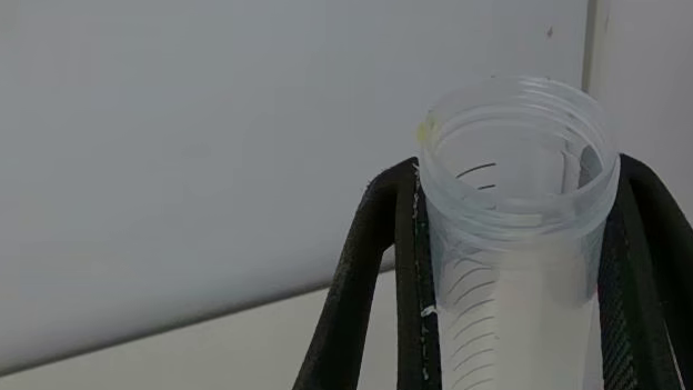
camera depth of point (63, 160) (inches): 12.9
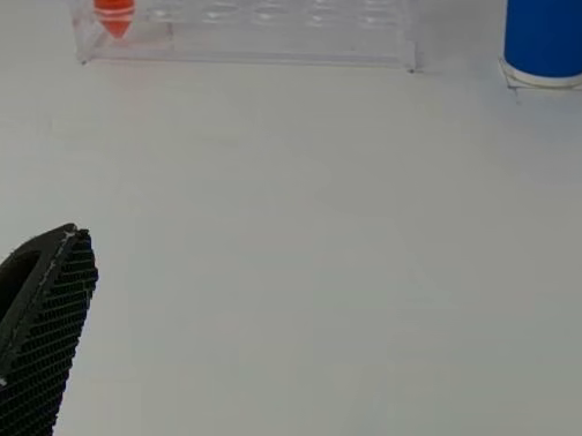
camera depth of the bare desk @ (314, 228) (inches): 14.7
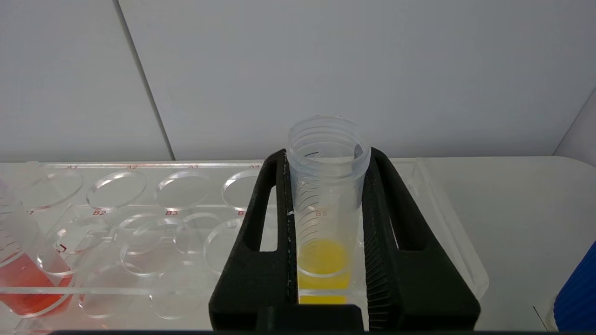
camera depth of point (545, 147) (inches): 12.1
